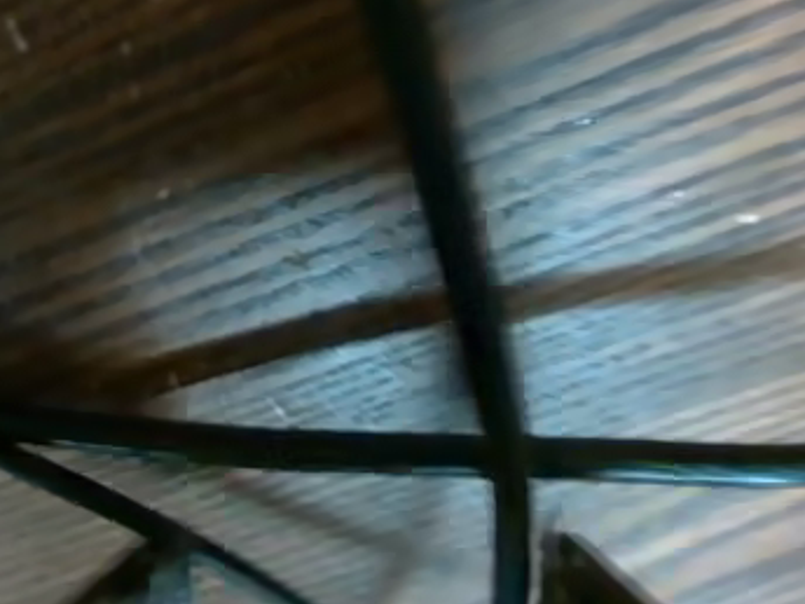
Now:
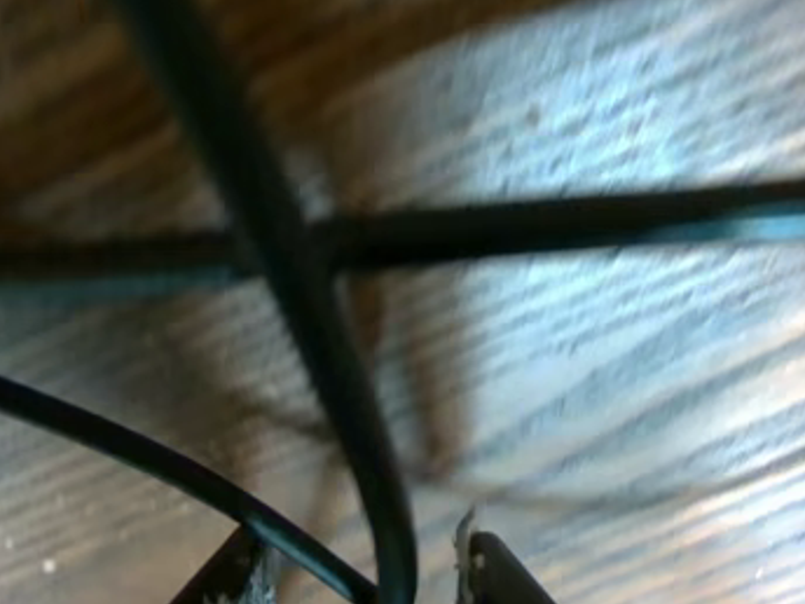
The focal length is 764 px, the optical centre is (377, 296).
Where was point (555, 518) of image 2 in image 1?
out of view
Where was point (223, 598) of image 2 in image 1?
on the gripper
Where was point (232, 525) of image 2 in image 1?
on the gripper
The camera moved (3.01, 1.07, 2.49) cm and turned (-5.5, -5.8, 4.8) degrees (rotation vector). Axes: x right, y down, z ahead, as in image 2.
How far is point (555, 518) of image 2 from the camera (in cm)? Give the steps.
Match in image 1: out of view, so can't triangulate
Estimated depth ≈ 11.2 cm
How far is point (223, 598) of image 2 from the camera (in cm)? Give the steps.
Match in image 1: it moves with the camera, so can't triangulate
Estimated depth ≈ 7.2 cm
